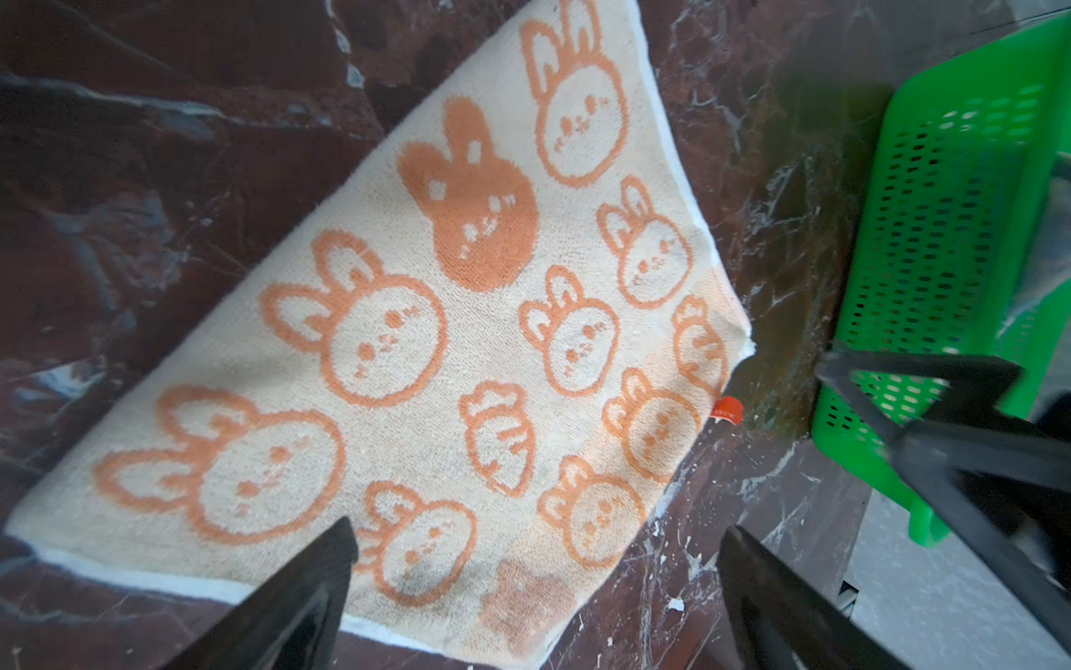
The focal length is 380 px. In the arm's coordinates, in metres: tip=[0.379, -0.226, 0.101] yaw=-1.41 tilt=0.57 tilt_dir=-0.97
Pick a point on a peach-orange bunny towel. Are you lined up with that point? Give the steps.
Peach-orange bunny towel: pixel (459, 373)
Spot straight below the gripper: (435, 421)
Offset right in the picture ≈ 0.011 m
Offset up in the picture ≈ 0.018 m
Picture right, in the arm's axes = (cos(yaw), sin(yaw)) = (cos(-1.41), sin(-1.41)) = (0.160, -0.987)
Picture up, in the arm's axes = (-sin(yaw), cos(yaw)) = (0.987, 0.160)
Move = offset right × picture right + offset up × picture up = 0.011 × (0.160, -0.987) + 0.018 × (0.987, 0.160) = (0.020, -0.008) m
Target = tip + move = (0.379, -0.226) + (0.020, -0.008) = (0.399, -0.234) m
Length of the move = √(0.020² + (-0.008)²) = 0.022 m
Lined up (within 0.02 m)? 0.022 ≥ 0.02, so no
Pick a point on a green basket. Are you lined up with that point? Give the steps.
Green basket: pixel (976, 129)
Spot straight below the gripper: (435, 421)
Offset right in the picture ≈ 0.348 m
Offset up in the picture ≈ 0.136 m
Picture right, in the arm's axes = (cos(yaw), sin(yaw)) = (cos(-1.41), sin(-1.41)) = (0.160, -0.987)
Picture up, in the arm's axes = (-sin(yaw), cos(yaw)) = (0.987, 0.160)
Move = offset right × picture right + offset up × picture up = 0.348 × (0.160, -0.987) + 0.136 × (0.987, 0.160) = (0.190, -0.322) m
Target = tip + move = (0.379, -0.226) + (0.190, -0.322) = (0.569, -0.548) m
Length of the move = √(0.190² + (-0.322)²) = 0.374 m
Lined up (within 0.02 m)? 0.374 ≥ 0.02, so no
